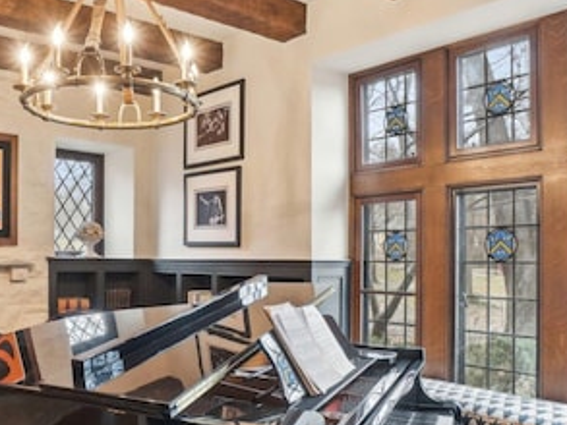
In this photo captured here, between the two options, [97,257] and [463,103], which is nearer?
[463,103]

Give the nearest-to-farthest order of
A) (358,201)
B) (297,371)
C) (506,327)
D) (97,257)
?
(297,371) < (506,327) < (358,201) < (97,257)

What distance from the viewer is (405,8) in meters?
3.35

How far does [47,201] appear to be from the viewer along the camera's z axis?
14.3ft

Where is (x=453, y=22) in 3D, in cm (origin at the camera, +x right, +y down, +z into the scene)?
(85, -96, 324)

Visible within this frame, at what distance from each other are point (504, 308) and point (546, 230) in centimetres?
46

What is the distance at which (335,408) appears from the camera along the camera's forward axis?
1.80m

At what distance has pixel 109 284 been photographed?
4763 millimetres

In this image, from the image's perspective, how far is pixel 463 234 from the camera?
3.42 meters

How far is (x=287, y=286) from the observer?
299 centimetres

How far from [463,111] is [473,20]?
0.48 metres

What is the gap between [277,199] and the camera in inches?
154

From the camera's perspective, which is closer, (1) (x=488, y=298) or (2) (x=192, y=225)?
(1) (x=488, y=298)

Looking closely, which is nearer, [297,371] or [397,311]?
[297,371]

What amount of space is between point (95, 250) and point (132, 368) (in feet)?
11.0

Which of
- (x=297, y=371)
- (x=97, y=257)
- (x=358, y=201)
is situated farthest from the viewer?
(x=97, y=257)

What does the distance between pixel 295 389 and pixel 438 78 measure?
230cm

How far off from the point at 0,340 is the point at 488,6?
9.00 feet

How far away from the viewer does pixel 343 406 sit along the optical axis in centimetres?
183

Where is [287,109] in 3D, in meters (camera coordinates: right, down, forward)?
(0.00, -0.66, 3.93)

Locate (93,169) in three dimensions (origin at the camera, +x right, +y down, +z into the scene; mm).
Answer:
(-1706, -383, 5111)

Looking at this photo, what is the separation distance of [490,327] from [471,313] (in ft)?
0.42

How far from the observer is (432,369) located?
3.39 m
